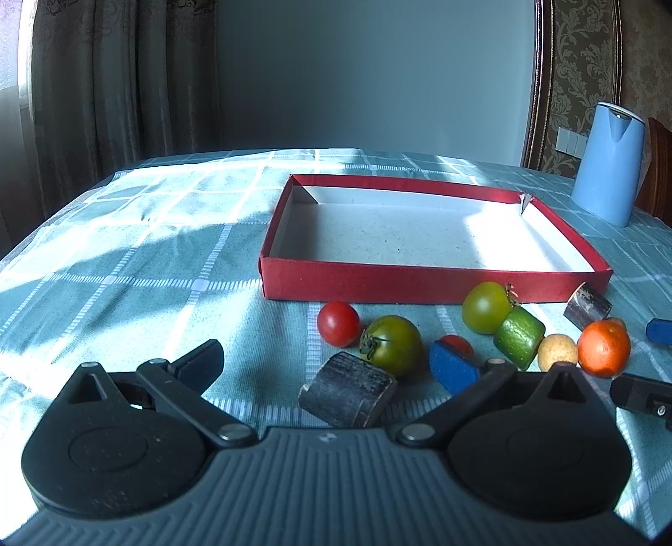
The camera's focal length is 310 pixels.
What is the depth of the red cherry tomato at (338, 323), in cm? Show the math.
True span ≈ 2.7 cm
Opposite edges: (322, 307), (354, 340)
Apparent span = √((354 − 322)² + (340 − 307)²) = 46 px
Depth = focal length × true span ÷ apparent span = 310 × 2.7 ÷ 46 = 18.2 cm
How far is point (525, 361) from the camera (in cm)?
15.5
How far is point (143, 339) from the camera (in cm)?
17.3
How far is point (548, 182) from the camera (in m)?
0.585
